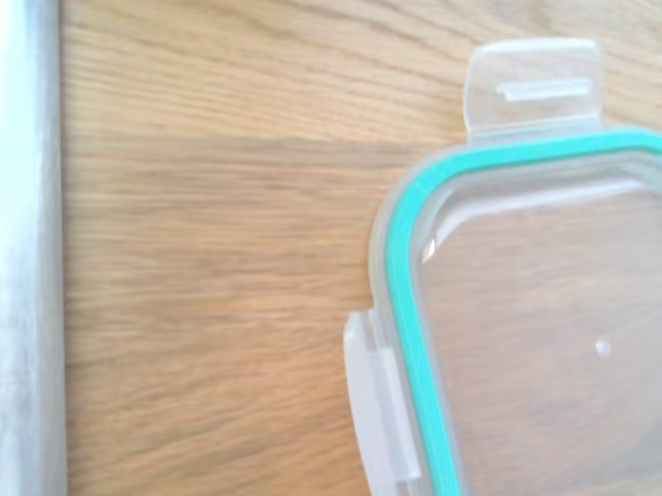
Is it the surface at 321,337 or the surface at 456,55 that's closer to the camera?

surface at 321,337

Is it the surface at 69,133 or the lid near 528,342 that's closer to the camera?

surface at 69,133

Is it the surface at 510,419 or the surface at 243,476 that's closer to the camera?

surface at 243,476

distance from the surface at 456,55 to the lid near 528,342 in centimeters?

9.0

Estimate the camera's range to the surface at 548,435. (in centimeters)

17.9

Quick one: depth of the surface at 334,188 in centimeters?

17.2

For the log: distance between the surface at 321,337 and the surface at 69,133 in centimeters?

8.0

